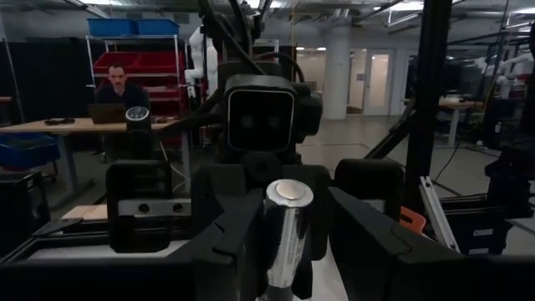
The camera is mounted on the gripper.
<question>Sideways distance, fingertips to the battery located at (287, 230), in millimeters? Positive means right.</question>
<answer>-4</answer>
